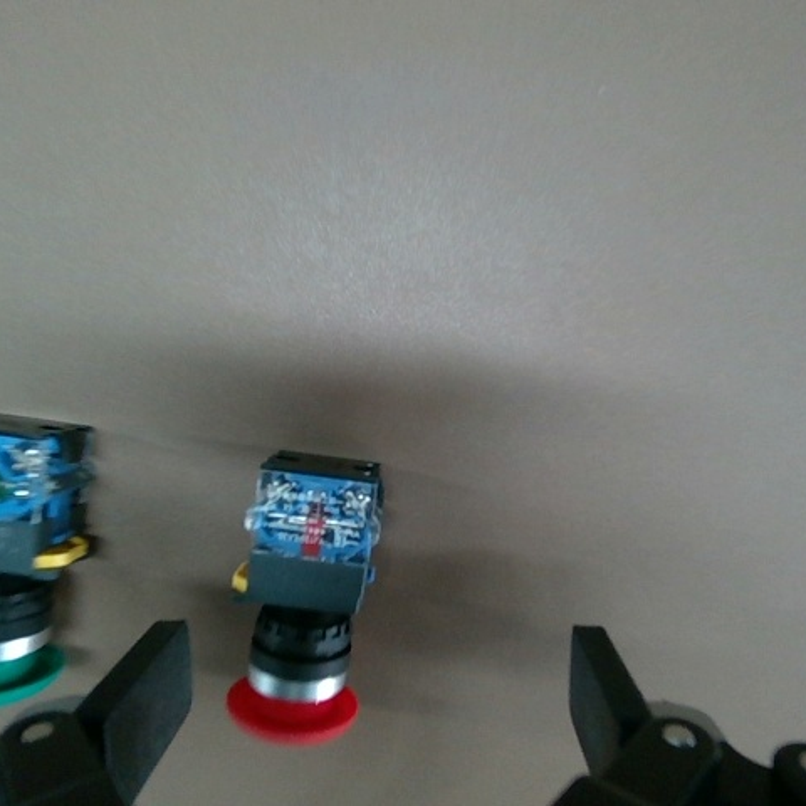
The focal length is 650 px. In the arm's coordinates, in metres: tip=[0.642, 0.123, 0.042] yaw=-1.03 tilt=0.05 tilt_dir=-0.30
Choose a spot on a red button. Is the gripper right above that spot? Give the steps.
Red button: at (309, 588)
Spot straight below the gripper: (389, 581)
Error right in the image: about -0.020 m
Error up in the image: about 0.009 m
Image right, in the arm's axes = (cos(yaw), sin(yaw)) = (cos(-1.03), sin(-1.03)) = (0.515, -0.857)
Image up, in the arm's axes = (-sin(yaw), cos(yaw)) = (0.857, 0.515)
Move = error right * image right + error up * image up = -0.020 * (0.515, -0.857) + 0.009 * (0.857, 0.515) = (-0.003, 0.022) m
Target = tip + move = (0.642, 0.123) + (-0.003, 0.022) = (0.639, 0.145) m
Length of the move = sqrt((-0.003)^2 + 0.022^2) = 0.022 m
Lined up (within 0.02 m)? 0.022 >= 0.02, so no
